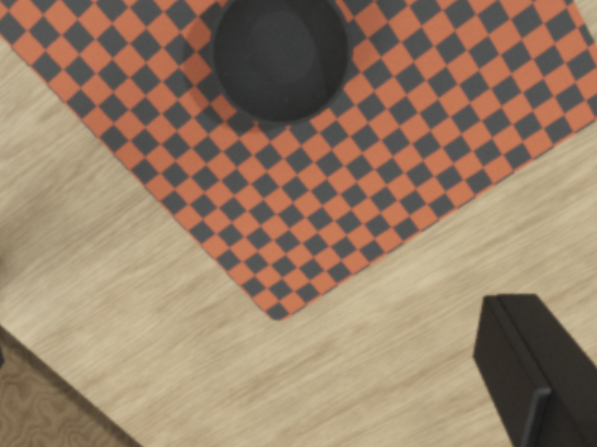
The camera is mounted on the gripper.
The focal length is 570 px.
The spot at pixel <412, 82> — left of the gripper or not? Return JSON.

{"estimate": false}

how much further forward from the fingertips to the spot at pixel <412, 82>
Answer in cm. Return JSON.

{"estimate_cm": 31.1}

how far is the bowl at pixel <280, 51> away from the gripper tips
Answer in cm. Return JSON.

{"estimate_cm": 30.7}

